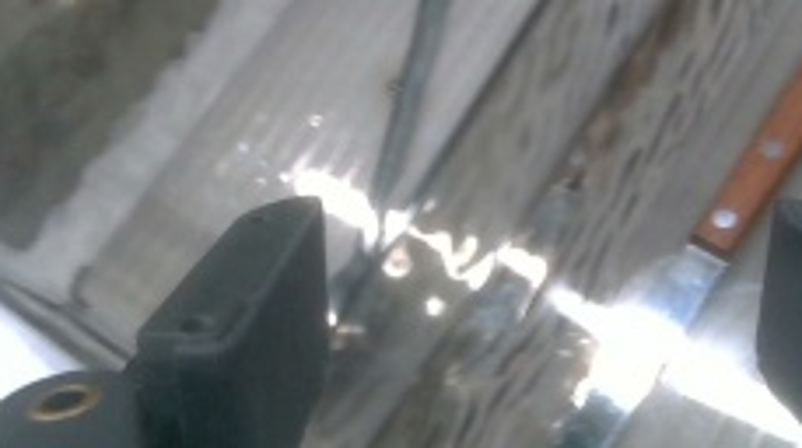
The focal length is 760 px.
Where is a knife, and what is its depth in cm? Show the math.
Location: (670, 292)
Edge pixels: (653, 268), (703, 301)
Size in pixels = √((703 − 653)² + (301 − 268)²) = 60 px
True size ≈ 1.7 cm
Depth = focal length × true size ÷ size in pixels = 760 × 1.7 ÷ 60 = 21.5 cm
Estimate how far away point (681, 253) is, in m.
0.227
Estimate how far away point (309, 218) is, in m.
0.089
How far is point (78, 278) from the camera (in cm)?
28.5
